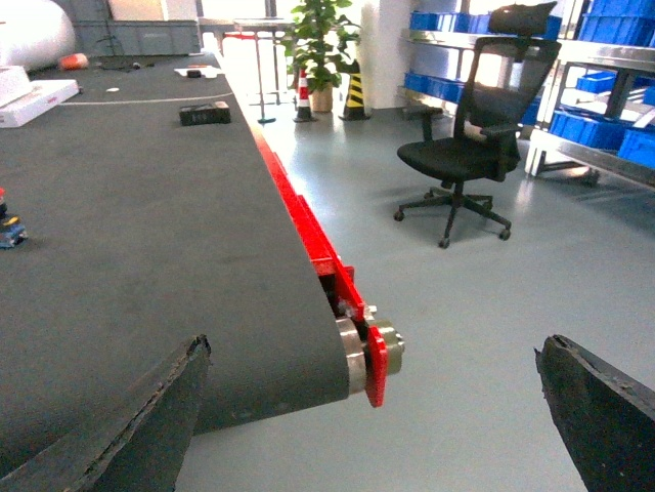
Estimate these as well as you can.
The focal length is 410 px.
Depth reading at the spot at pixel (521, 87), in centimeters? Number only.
207.9
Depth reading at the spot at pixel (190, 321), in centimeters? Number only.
44.8
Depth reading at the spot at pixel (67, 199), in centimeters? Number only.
73.0
